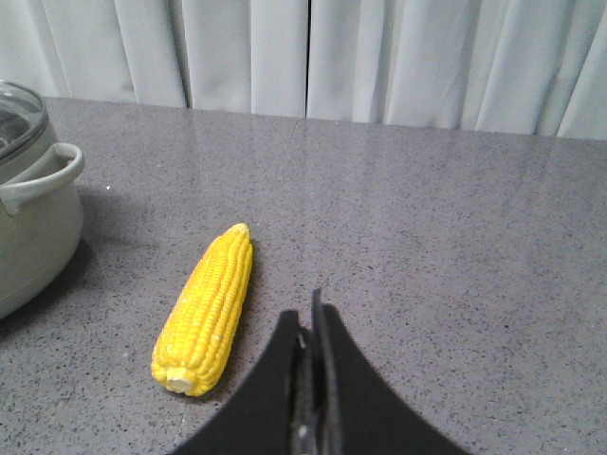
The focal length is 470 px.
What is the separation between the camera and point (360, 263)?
18.16 inches

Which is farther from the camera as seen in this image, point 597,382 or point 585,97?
point 585,97

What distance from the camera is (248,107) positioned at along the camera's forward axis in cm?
77.9

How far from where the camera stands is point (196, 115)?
0.759 m

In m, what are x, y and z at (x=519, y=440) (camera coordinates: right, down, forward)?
(0.145, 0.149, 0.313)

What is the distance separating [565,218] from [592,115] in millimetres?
259

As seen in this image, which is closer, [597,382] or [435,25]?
[597,382]

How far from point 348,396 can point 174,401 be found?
29.1cm

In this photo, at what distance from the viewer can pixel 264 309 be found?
1.334ft

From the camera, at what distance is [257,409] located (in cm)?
7.3

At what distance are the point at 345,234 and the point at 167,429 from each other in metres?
0.262

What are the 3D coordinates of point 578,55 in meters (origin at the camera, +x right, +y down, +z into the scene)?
(0.388, -0.226, 0.659)

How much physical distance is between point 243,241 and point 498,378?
0.235 meters

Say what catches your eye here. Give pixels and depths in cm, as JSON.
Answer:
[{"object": "corn", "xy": [209, 308], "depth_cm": 34.2}]

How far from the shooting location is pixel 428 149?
2.230 feet

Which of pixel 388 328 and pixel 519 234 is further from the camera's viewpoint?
pixel 519 234

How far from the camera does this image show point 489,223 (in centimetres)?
52.4

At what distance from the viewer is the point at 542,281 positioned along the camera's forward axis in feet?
1.466
